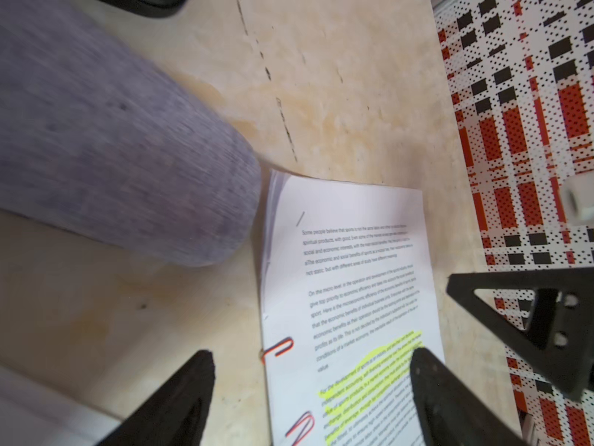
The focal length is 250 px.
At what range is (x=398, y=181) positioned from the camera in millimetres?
258

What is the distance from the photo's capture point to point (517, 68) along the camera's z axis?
1.243 ft

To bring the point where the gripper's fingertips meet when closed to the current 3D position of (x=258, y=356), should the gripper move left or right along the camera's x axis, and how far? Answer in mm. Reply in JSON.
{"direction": "left", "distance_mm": 27}

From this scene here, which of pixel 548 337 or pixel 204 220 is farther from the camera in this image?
pixel 548 337

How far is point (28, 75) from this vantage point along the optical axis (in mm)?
75

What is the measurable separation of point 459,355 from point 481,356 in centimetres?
7.2

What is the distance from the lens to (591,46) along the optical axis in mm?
316

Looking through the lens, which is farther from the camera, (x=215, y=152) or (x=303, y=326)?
(x=303, y=326)

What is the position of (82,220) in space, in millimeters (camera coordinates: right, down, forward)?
(-71, -1, 88)

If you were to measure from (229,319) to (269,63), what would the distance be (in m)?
0.157

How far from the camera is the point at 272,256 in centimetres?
15.6

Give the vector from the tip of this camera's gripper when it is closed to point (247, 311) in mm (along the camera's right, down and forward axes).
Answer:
(-33, -3, 47)

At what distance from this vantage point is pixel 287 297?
0.520 ft

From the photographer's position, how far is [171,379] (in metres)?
0.079

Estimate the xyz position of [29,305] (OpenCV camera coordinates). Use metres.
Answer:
(-0.095, 0.027, 0.095)

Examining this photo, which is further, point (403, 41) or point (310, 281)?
point (403, 41)

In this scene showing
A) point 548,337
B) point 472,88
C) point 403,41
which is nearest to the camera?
point 548,337

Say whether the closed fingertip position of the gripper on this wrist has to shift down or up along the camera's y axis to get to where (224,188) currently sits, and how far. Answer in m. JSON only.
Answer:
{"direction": "up", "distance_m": 0.063}

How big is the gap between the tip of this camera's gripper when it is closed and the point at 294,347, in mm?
66

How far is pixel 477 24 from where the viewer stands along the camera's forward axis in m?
0.408

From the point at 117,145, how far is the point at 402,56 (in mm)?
335

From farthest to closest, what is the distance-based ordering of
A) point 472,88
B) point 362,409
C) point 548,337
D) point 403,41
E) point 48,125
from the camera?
point 472,88, point 403,41, point 362,409, point 548,337, point 48,125

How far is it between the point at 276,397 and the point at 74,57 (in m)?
0.166

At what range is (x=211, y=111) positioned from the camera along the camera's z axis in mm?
111

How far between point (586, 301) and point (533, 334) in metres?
0.034

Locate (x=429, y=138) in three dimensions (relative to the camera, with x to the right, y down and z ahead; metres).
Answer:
(0.174, -0.104, 0.318)

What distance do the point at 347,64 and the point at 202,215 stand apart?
20.5 cm
